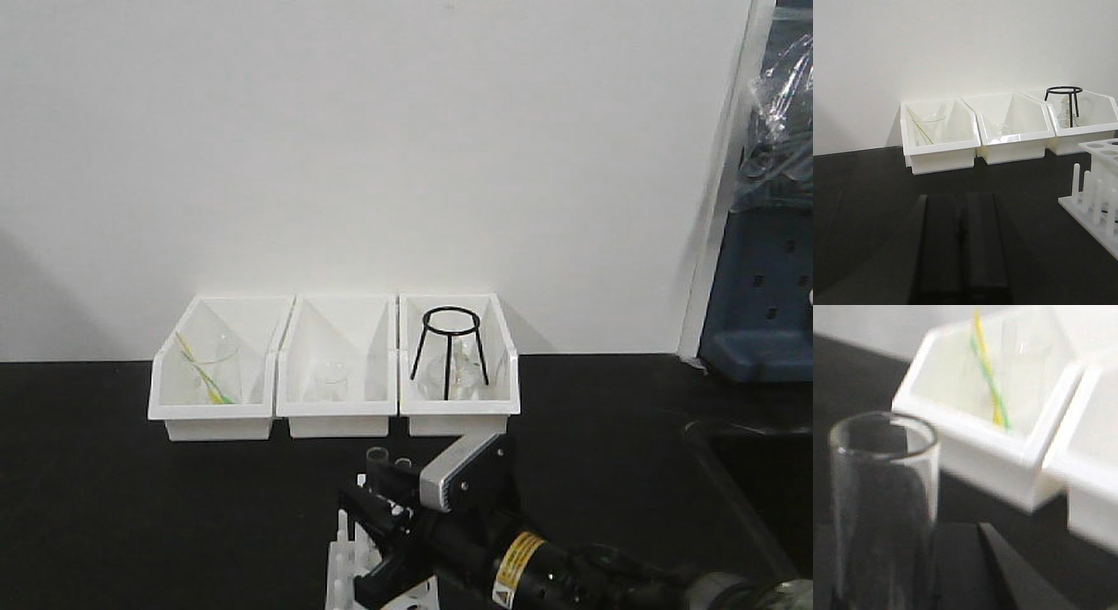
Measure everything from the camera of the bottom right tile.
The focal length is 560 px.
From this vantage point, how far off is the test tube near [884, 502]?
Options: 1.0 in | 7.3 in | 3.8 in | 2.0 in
3.8 in
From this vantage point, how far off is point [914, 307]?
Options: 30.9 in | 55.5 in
30.9 in
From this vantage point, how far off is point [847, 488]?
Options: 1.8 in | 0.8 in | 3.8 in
3.8 in
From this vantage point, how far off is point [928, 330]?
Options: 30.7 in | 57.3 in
30.7 in
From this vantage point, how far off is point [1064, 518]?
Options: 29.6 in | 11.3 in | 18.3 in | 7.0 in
18.3 in
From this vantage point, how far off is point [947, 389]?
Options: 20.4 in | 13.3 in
20.4 in
